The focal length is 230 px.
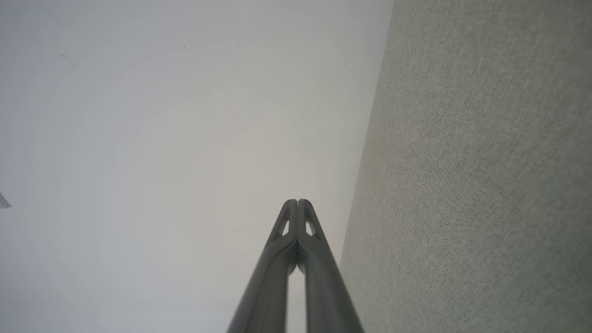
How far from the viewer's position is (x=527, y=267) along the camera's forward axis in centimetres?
11.7

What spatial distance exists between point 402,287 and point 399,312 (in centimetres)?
3.1

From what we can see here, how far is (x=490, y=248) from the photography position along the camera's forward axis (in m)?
0.14

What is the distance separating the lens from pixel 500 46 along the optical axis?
130 mm

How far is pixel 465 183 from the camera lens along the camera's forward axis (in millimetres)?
157

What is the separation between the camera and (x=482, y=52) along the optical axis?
142mm

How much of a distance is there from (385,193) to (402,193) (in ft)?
0.13

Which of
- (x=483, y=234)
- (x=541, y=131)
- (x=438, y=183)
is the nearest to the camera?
(x=541, y=131)

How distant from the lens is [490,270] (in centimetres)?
13.9

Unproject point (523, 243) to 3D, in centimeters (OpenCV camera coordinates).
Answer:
(12.4, 3.2, 12.0)

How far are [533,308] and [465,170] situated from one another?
0.09m

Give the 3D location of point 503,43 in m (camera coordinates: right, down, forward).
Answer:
(0.122, -0.083, 0.128)

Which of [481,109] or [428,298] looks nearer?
[481,109]

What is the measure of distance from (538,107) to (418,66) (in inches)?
5.06

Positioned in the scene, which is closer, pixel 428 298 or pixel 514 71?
pixel 514 71

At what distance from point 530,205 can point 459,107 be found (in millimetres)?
82

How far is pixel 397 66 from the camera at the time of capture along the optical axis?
261mm

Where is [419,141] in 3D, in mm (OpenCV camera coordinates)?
(114, -40, 210)

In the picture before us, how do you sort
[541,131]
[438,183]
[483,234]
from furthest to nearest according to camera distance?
[438,183], [483,234], [541,131]

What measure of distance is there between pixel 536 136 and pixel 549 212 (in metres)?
0.04

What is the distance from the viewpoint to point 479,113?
0.478 feet

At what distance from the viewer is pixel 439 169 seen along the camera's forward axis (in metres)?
0.18

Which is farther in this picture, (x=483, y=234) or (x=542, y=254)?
(x=483, y=234)
